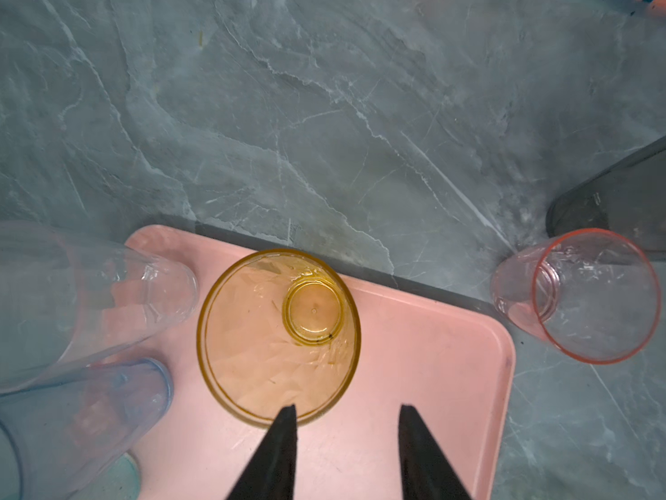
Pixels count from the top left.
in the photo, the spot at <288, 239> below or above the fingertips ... above
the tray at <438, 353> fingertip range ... 21.5 centimetres
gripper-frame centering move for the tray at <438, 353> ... 9.2 centimetres to the right; 11.9 centimetres down
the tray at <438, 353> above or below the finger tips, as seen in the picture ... above
